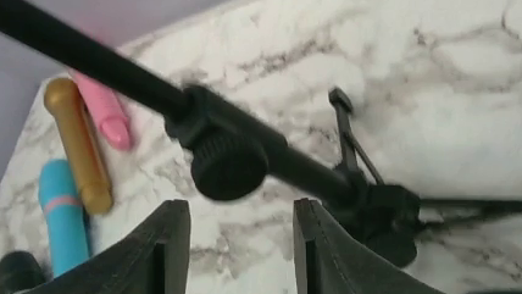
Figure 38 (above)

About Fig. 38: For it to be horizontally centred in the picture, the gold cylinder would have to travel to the right.
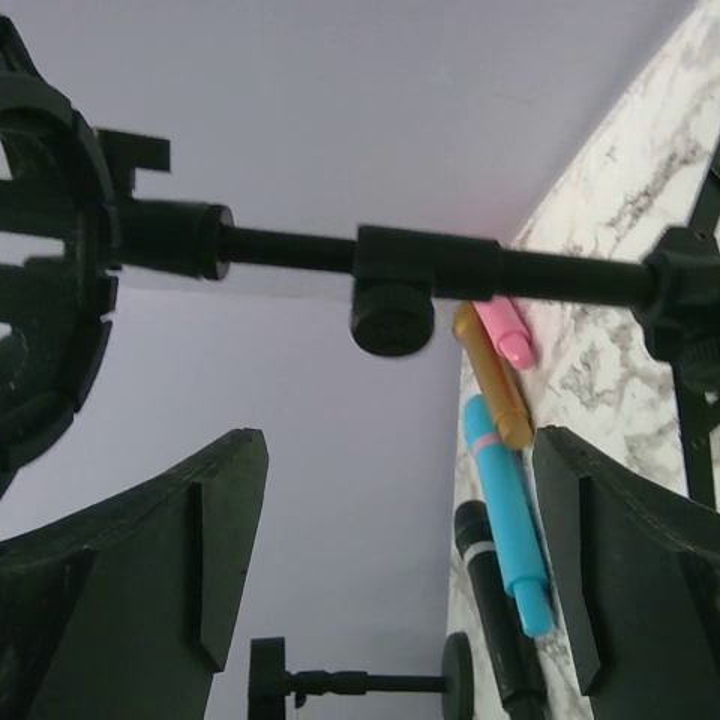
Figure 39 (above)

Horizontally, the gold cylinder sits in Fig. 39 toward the right.
